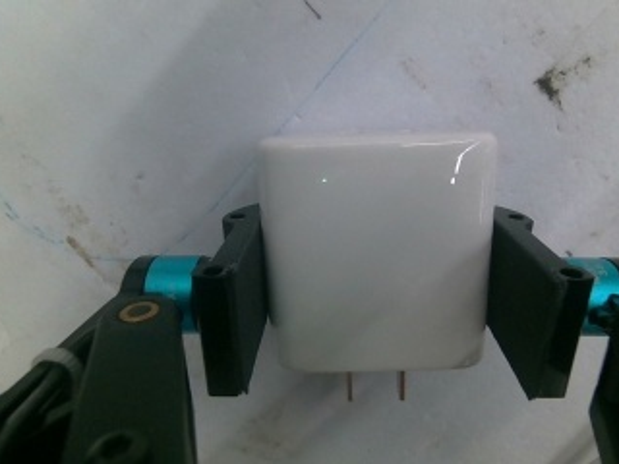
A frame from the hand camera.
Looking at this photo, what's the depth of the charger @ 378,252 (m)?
0.077 meters
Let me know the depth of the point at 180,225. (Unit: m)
0.111 meters
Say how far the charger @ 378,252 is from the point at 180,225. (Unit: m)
0.058 meters
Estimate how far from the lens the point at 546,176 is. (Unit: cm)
10.0 centimeters
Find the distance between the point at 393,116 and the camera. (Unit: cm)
10.0 centimeters
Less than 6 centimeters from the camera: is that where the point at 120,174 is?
nope
